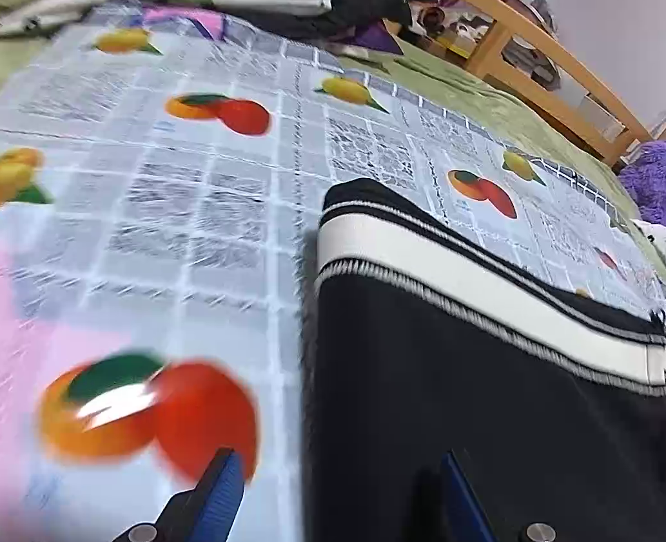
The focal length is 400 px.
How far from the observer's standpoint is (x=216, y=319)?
16.3 cm

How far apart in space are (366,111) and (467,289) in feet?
0.859

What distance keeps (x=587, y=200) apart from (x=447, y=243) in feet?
1.662

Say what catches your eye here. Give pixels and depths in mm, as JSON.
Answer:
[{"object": "fruit-print sheet", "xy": [142, 216], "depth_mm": 188}]

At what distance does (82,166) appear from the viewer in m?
0.197

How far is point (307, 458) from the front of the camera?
134 mm

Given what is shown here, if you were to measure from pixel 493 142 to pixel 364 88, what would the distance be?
0.650 feet

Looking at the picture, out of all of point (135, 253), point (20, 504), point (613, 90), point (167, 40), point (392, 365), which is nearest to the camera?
point (20, 504)

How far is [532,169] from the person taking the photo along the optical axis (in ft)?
1.642

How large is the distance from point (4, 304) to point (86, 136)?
0.451ft

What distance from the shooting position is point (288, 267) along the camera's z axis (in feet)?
0.658

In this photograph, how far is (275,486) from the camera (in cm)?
12.2

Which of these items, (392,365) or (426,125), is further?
(426,125)

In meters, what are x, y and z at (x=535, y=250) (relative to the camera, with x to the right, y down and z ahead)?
(0.190, -0.027, 0.343)

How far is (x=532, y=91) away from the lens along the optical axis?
1002 millimetres

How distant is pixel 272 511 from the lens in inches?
4.51

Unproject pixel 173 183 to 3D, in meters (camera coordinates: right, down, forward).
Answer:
(-0.090, -0.053, 0.213)

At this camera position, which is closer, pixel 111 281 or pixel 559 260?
pixel 111 281
